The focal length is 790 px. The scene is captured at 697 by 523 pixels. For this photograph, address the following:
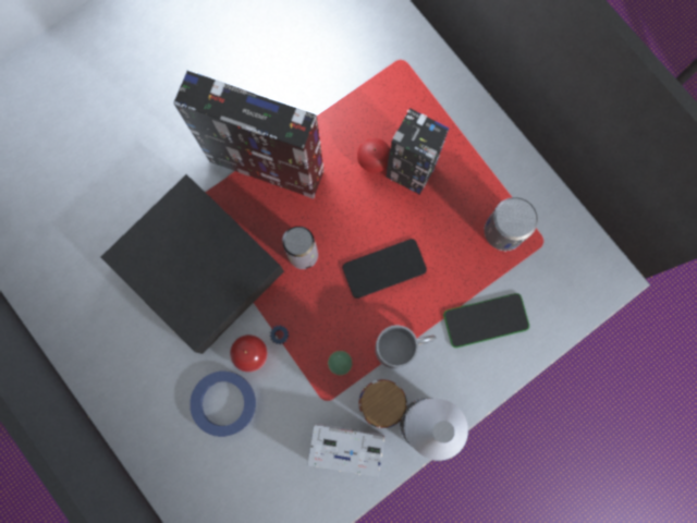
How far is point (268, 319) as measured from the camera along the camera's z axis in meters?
1.41

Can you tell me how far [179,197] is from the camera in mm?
1370

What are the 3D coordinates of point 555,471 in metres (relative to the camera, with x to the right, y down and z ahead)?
(0.589, 0.596, 2.238)

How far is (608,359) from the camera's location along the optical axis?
2290 millimetres

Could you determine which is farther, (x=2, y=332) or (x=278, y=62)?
(x=278, y=62)

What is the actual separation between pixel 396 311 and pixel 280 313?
0.684 feet

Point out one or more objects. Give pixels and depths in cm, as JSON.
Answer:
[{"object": "phone", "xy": [486, 320], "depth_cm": 139.7}, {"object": "box", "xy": [345, 450], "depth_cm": 129.4}, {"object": "can", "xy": [511, 223], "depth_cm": 132.2}]

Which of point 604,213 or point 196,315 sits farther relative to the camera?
point 604,213

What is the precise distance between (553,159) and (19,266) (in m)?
1.06

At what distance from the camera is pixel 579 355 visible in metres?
2.29

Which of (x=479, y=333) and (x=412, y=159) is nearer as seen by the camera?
(x=412, y=159)

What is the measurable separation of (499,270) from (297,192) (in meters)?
0.39

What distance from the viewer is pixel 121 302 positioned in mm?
1417

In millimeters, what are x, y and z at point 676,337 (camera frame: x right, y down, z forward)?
(958, 221, 2299)

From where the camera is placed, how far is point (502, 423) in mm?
2261

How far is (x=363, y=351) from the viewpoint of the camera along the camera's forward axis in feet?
4.59

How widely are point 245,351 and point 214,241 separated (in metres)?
0.20

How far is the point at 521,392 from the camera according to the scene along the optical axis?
2.27 meters
